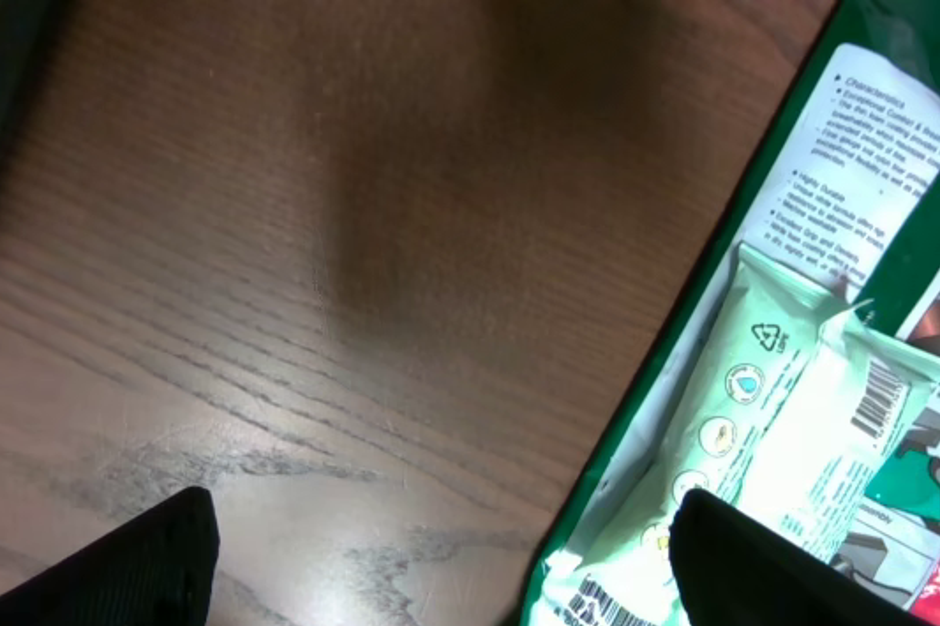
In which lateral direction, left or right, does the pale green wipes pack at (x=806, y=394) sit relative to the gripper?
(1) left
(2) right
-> 2
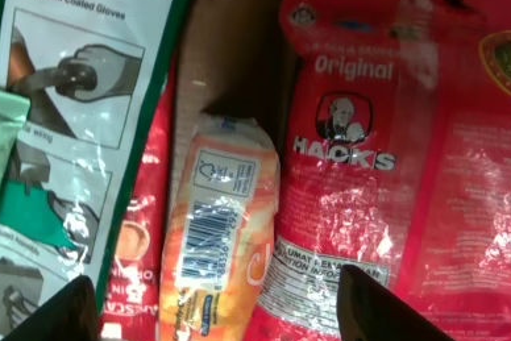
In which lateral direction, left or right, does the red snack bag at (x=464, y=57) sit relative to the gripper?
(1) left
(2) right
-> 2
